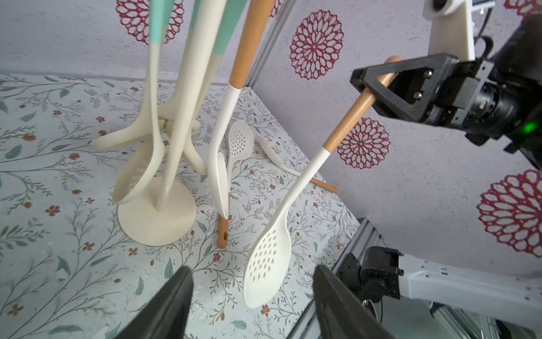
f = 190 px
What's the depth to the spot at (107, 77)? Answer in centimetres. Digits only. 51
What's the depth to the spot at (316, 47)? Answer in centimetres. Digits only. 69
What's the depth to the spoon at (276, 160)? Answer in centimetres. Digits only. 62
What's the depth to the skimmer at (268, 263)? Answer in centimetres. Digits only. 29
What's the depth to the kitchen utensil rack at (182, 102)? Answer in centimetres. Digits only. 21
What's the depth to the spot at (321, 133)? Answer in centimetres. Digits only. 76
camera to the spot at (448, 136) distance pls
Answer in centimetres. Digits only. 52
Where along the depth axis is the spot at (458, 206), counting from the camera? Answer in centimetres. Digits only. 54
